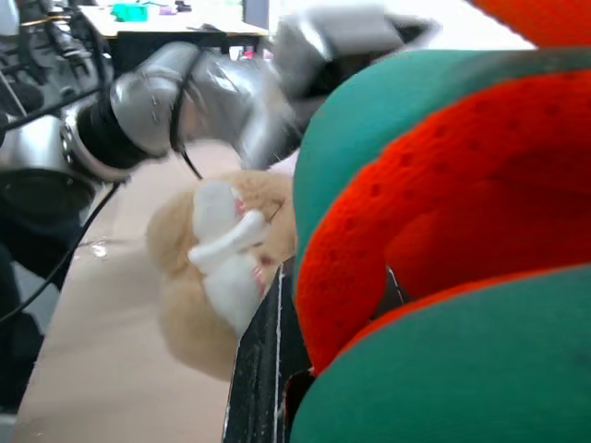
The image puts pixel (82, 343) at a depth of 30 cm.
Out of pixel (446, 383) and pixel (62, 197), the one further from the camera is pixel (62, 197).
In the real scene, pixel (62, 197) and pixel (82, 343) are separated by 12 cm, point to point.
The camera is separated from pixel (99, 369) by 28 cm.
